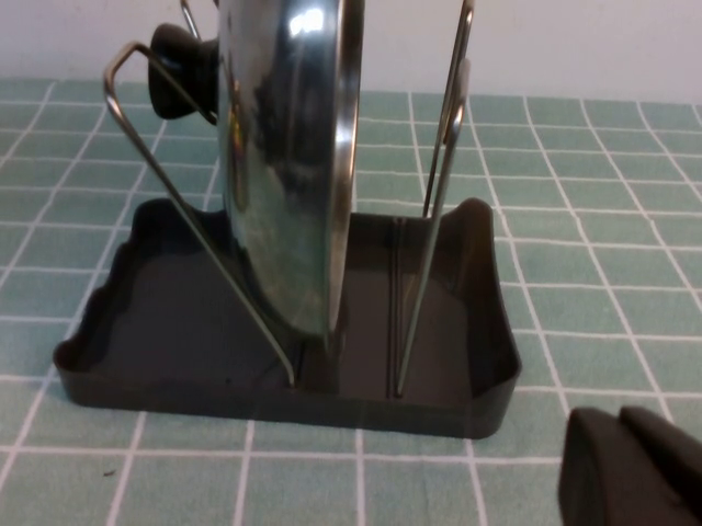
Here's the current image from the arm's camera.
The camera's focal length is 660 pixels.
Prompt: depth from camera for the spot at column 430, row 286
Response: 471 mm.

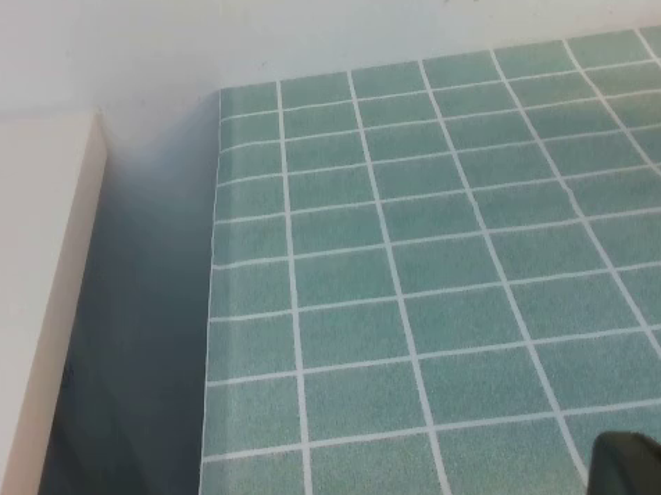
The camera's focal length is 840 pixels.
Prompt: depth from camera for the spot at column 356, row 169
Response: 509 mm.

